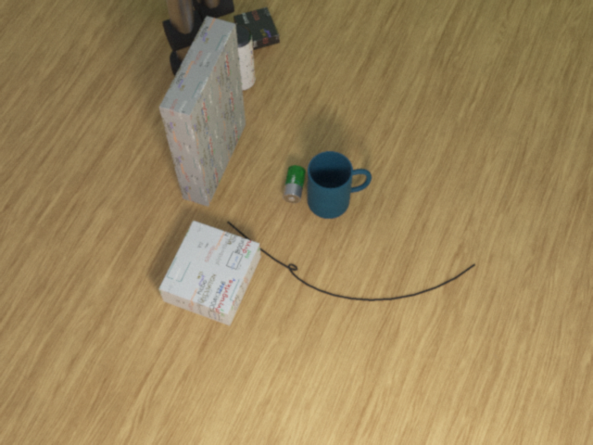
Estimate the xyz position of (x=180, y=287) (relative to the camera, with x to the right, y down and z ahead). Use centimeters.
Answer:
(-18.9, 10.6, 131.0)

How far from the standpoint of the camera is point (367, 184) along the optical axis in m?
1.414

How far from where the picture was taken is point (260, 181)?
1467 millimetres

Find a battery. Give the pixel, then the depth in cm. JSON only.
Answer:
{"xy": [294, 184], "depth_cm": 142.6}

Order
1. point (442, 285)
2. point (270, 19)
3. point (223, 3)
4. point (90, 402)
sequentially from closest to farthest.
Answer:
1. point (90, 402)
2. point (442, 285)
3. point (223, 3)
4. point (270, 19)

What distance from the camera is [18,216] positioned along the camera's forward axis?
56.47 inches

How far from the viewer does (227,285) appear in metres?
1.312

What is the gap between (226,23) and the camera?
1.277 m

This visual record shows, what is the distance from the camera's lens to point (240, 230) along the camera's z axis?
1.420 m

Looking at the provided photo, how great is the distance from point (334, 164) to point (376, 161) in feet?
0.378

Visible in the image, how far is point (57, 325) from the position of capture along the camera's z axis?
1.338 m

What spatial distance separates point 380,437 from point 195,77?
62.4 centimetres

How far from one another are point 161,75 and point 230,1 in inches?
8.04

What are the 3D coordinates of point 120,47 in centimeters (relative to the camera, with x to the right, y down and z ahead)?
(-35.2, -35.0, 161.3)

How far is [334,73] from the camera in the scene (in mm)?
1581

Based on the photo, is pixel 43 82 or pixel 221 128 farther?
pixel 43 82

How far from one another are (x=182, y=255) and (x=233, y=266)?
8.6 cm

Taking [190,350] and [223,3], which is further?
[223,3]
